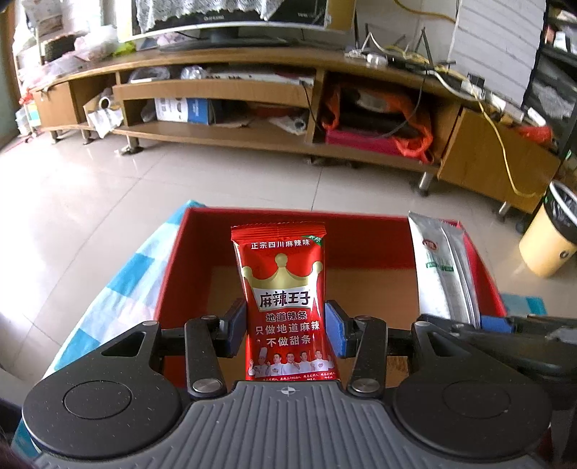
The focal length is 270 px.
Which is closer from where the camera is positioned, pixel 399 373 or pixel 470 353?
pixel 470 353

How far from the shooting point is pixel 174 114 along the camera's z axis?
827 mm

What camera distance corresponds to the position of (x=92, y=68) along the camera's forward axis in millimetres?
694

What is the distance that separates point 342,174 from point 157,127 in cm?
68.7

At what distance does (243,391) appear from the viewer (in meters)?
0.059

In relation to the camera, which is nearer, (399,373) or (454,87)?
(399,373)

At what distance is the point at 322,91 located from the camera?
25.49 inches

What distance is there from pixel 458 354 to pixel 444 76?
0.872 metres

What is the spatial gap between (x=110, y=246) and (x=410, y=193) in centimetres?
95.0

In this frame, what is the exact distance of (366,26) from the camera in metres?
0.734

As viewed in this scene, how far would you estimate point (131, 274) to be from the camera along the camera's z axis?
256 mm

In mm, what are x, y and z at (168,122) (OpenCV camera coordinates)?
(-437, -446, 848)

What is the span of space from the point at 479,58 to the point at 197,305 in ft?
3.928

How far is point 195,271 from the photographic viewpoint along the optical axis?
233mm

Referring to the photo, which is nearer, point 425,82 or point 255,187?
point 425,82

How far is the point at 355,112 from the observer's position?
0.712 metres

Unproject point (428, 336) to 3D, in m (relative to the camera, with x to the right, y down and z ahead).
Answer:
(0.051, 0.033, 0.085)

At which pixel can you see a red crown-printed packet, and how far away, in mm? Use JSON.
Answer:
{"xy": [282, 288], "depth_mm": 149}
